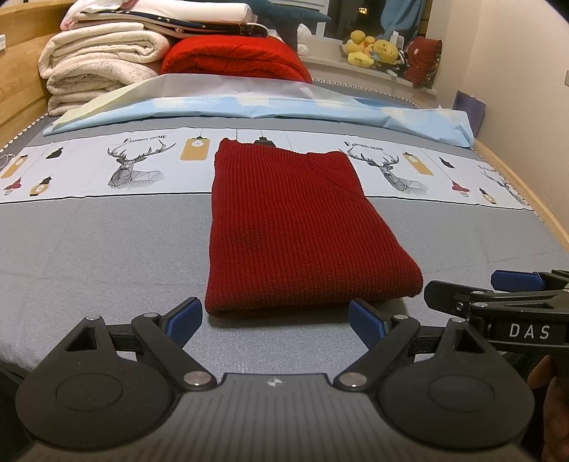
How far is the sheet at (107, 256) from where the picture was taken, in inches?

~13.5 in

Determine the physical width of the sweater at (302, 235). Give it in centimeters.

~23.6 cm

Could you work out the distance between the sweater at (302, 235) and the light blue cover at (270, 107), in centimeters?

~71.1 cm

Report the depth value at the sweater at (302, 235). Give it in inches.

~12.0 in

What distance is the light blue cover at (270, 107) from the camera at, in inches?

~33.6 in

